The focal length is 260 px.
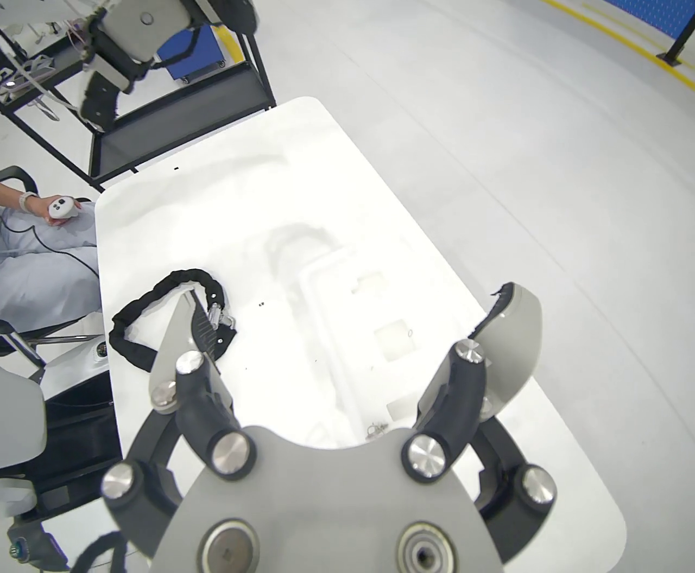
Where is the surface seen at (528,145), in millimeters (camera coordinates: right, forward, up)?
(934, 1184, 633)

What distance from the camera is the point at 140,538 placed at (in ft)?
0.17

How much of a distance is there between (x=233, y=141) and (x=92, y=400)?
0.82 meters

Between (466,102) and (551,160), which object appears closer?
(551,160)

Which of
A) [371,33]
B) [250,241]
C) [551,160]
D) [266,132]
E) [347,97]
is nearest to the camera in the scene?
[250,241]

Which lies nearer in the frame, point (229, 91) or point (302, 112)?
point (302, 112)

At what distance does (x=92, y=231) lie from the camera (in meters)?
0.69

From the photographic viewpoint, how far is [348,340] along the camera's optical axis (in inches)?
14.35

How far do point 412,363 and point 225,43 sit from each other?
8.560 feet

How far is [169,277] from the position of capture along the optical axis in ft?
1.51

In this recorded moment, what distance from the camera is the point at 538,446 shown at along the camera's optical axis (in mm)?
311

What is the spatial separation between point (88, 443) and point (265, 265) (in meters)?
0.76

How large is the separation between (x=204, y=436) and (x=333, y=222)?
17.47 inches

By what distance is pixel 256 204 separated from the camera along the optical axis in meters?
0.52

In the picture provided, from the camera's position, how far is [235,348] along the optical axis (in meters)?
0.42

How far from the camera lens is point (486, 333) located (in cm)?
7.6

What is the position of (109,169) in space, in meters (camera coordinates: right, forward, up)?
(-0.847, 0.942, 0.402)

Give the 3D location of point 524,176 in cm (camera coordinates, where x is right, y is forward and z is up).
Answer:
(86.0, 112.3, 45.2)

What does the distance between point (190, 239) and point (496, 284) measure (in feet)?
3.33

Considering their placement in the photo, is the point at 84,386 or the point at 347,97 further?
the point at 347,97

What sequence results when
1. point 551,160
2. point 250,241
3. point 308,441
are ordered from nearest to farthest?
point 308,441, point 250,241, point 551,160

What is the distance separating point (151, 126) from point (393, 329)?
4.069 ft

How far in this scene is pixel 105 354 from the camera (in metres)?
0.69
